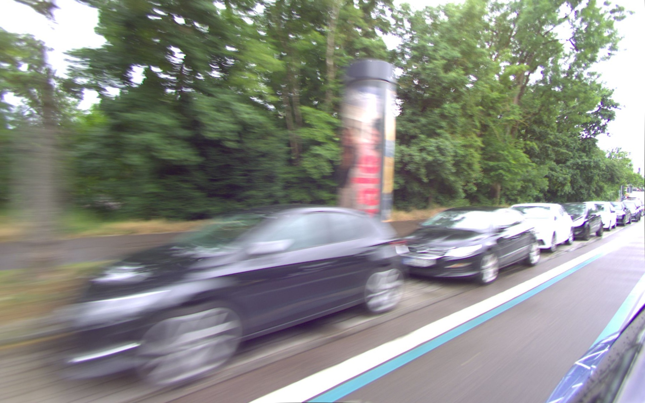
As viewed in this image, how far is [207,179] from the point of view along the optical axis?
12.4 meters

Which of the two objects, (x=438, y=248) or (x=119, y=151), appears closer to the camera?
(x=438, y=248)

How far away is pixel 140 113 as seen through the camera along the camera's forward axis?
31.7ft

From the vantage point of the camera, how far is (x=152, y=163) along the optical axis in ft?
34.6

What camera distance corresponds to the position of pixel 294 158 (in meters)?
17.3

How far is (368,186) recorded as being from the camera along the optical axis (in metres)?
8.69

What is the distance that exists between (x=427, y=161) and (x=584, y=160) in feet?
95.2

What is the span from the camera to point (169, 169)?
10939 mm

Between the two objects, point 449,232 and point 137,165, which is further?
point 137,165

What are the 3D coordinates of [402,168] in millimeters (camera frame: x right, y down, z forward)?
(4837, -1602, 19018)

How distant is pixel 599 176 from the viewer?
36239 millimetres

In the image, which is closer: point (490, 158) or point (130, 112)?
point (130, 112)

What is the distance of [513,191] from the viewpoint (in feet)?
83.6

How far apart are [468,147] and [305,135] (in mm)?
9224

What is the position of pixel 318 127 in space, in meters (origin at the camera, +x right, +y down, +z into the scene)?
(0.04, -2.83, 14.01)

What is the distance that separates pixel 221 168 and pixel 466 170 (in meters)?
13.4

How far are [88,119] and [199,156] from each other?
7.74 m

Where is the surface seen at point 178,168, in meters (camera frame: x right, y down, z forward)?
(-4.69, -0.93, 11.19)

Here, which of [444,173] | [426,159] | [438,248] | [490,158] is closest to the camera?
[438,248]

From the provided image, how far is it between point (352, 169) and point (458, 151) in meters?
10.9

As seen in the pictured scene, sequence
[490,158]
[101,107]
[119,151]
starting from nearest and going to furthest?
[101,107]
[119,151]
[490,158]

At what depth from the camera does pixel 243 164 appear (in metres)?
11.5

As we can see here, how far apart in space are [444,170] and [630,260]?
917cm
